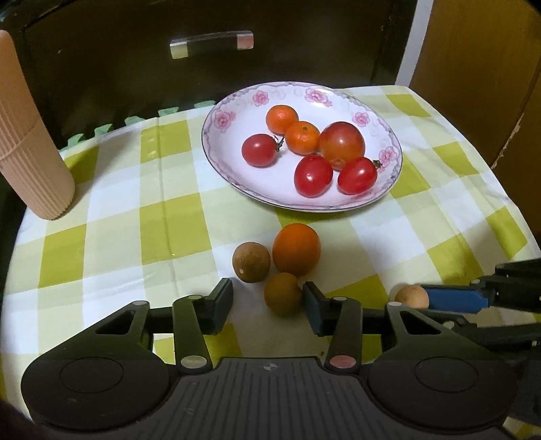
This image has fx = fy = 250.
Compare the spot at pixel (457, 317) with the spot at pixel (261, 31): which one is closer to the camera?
The spot at pixel (457, 317).
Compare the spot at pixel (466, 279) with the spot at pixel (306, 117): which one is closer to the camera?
The spot at pixel (466, 279).
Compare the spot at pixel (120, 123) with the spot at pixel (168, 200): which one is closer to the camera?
The spot at pixel (168, 200).
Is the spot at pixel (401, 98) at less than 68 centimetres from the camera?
Yes.
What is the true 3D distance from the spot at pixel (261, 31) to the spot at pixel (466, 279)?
33 centimetres.
